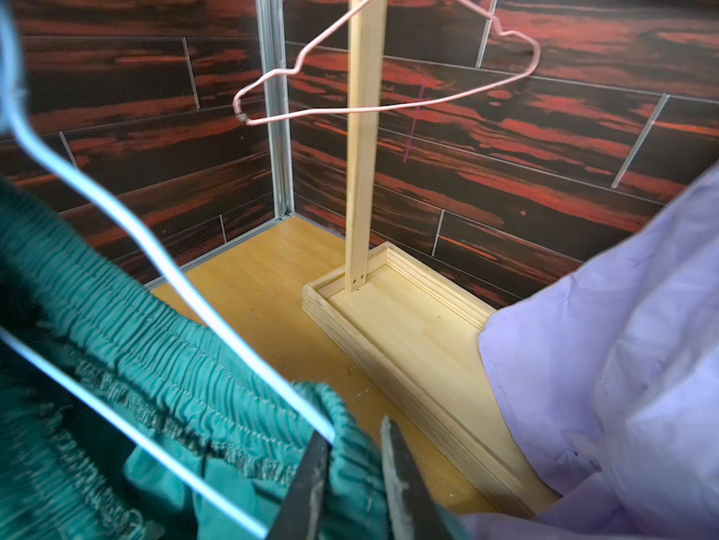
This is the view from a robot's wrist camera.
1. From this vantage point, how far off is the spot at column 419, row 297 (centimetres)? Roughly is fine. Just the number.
62
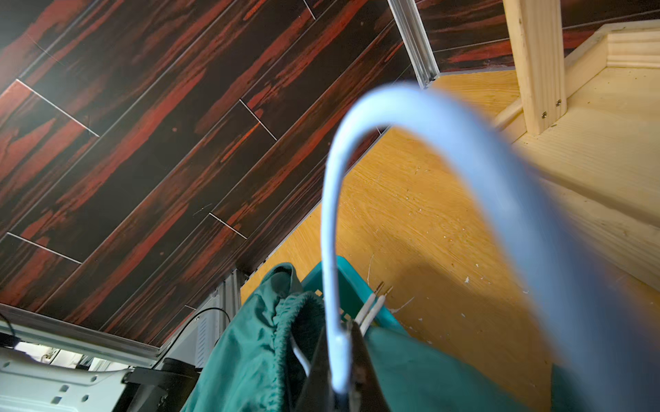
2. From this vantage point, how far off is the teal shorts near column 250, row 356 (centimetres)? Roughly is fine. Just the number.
19
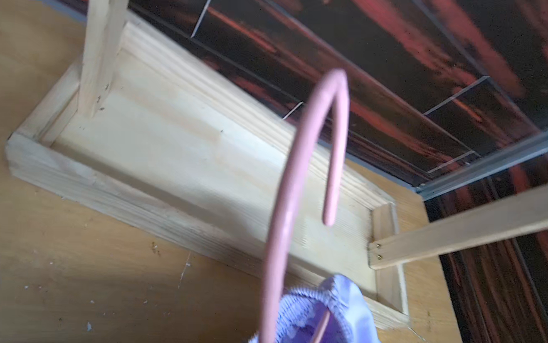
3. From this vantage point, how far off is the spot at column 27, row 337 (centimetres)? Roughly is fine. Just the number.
21
